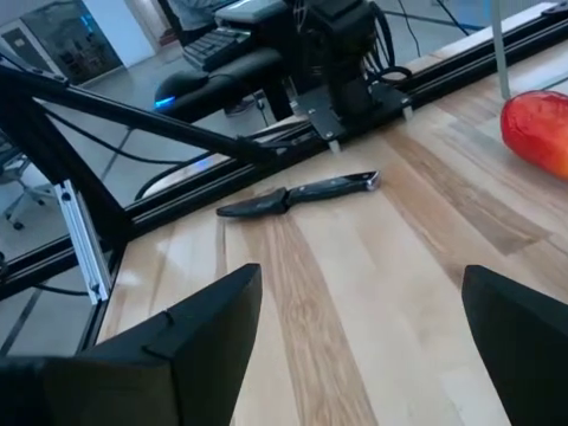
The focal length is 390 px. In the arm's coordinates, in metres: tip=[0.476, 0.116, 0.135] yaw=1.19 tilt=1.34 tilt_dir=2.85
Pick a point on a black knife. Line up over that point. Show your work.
Black knife: at (272, 202)
Spot straight below the gripper: below the image
Error right in the image: about -0.124 m
Error up in the image: about 0.281 m
Image right, in the arm's axes = (cos(yaw), sin(yaw)) = (cos(1.19), sin(1.19)) = (0.372, 0.928)
Image up, in the arm's axes = (-sin(yaw), cos(yaw)) = (-0.928, 0.372)
Move = error right * image right + error up * image up = -0.124 * (0.372, 0.928) + 0.281 * (-0.928, 0.372) = (-0.307, -0.011) m
Goal = tip + move = (0.476, 0.116) + (-0.307, -0.011) = (0.169, 0.105) m
Distance to move = sqrt((-0.307)^2 + (-0.011)^2) = 0.307 m
Already lined up (within 0.02 m)? 0.307 >= 0.02, so no
